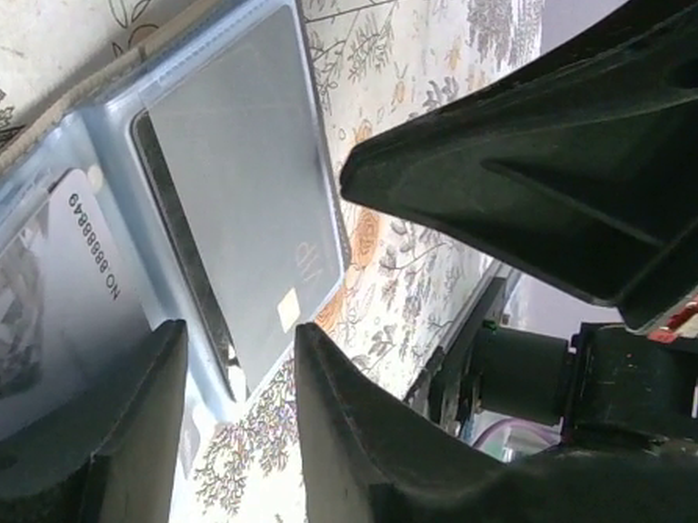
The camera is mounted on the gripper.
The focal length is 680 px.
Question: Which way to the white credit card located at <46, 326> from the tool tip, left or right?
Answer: Left.

